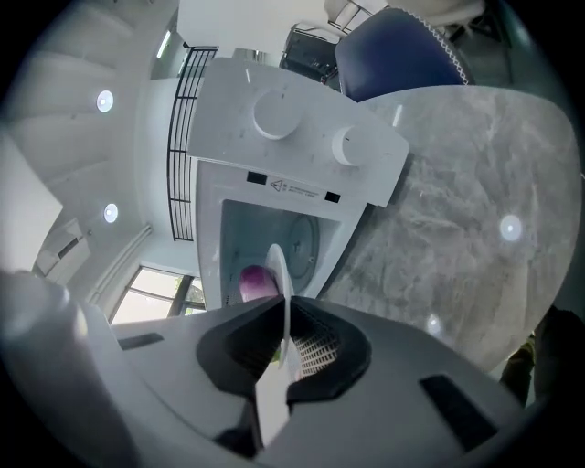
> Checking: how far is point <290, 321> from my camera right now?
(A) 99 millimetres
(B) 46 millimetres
A
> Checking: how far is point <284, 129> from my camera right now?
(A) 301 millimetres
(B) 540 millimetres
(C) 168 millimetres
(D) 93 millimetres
D
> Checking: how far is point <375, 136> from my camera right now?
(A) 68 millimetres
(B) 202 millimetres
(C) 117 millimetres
C
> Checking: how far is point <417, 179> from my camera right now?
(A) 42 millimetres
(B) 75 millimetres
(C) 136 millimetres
C
